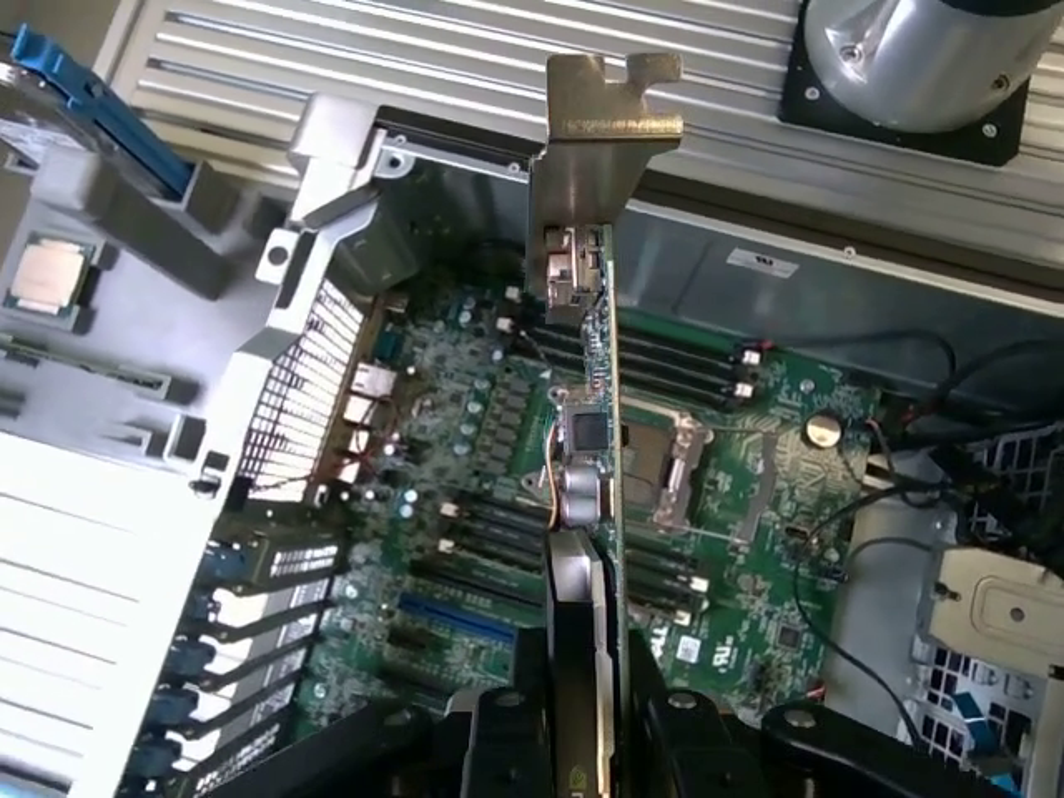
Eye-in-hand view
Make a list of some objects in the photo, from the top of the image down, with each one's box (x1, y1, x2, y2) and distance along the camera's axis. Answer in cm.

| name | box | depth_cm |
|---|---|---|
| silver metal cylinder | [805, 0, 1064, 133] | 40.3 |
| blue plastic clamp | [12, 25, 193, 198] | 32.7 |
| green motherboard | [298, 288, 879, 733] | 39.1 |

